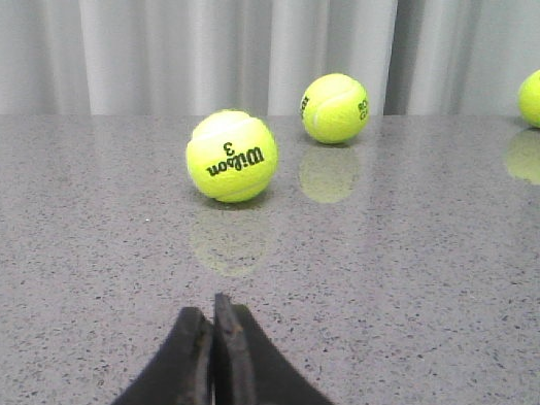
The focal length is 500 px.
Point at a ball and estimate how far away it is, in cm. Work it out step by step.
Position in the image: (232, 155)
Edges: (211, 197), (251, 116)
Apparent span = sqrt((251 - 211)^2 + (197 - 116)^2) = 90 px
Real span ≈ 6.4 cm
Distance = focal length * real span / apparent span = 500 * 6.4 / 90 = 35.6 cm
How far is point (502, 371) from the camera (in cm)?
21.6
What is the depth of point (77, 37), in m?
0.612
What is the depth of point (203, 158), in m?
0.354
